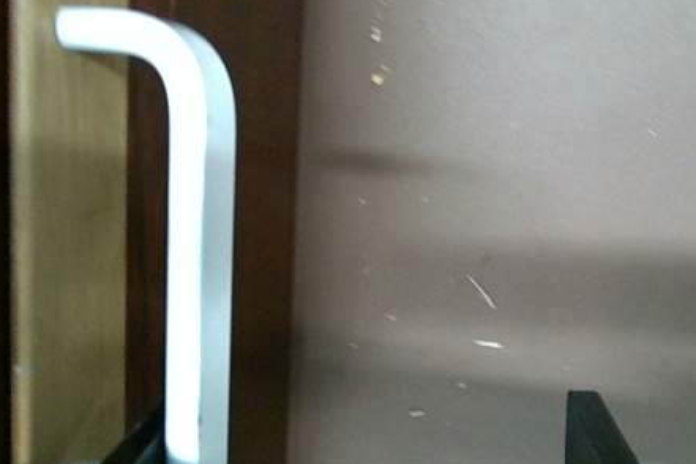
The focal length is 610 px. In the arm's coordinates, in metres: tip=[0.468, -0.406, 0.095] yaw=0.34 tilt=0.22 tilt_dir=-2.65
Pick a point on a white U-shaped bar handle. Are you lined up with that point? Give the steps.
White U-shaped bar handle: at (185, 59)
Spot straight below the gripper: (454, 291)
Error right in the picture ≈ -0.027 m
Error up in the picture ≈ 0.090 m
Picture right, in the arm's axes = (cos(yaw), sin(yaw)) = (cos(0.34), sin(0.34)) = (0.943, 0.333)
Picture up, in the arm's axes = (-sin(yaw), cos(yaw)) = (-0.333, 0.943)
Move = error right * picture right + error up * picture up = -0.027 * (0.943, 0.333) + 0.090 * (-0.333, 0.943) = (-0.055, 0.076) m
Target = tip + move = (0.468, -0.406) + (-0.055, 0.076) = (0.413, -0.330) m
Length of the move = sqrt((-0.055)^2 + 0.076^2) = 0.094 m
Lined up (within 0.02 m)? 0.094 >= 0.02, so no
